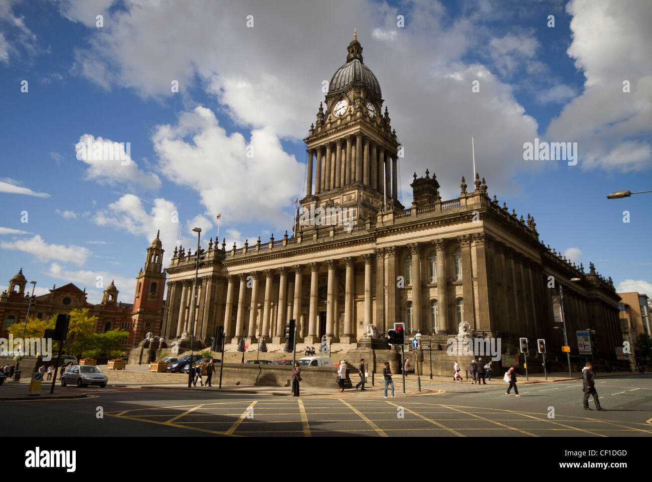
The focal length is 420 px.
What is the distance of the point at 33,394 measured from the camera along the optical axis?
65.1 feet

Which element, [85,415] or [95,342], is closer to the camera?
[85,415]

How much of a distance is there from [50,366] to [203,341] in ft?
74.3

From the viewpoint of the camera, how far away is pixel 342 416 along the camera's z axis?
526 inches

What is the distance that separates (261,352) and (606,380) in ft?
118

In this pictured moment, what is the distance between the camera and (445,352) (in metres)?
38.4

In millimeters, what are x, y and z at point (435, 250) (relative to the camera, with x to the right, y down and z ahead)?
(11628, 962, 44906)

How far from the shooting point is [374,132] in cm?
7000

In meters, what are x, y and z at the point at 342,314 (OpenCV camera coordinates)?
(2.17, 9.54, 54.53)

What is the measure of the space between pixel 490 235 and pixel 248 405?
32.6m

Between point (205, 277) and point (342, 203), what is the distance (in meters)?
24.6

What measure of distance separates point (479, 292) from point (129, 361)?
5156 centimetres

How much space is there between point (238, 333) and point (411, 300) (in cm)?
2812

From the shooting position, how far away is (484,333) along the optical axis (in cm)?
3791

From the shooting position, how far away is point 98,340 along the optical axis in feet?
243

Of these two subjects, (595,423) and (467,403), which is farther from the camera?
(467,403)

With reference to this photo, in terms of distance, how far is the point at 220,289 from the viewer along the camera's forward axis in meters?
66.6

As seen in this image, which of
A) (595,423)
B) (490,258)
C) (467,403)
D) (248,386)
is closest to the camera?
(595,423)

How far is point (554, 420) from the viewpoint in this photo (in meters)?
12.7

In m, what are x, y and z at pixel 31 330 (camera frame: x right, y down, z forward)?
(-46.74, 14.27, 66.94)

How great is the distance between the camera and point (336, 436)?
962 centimetres
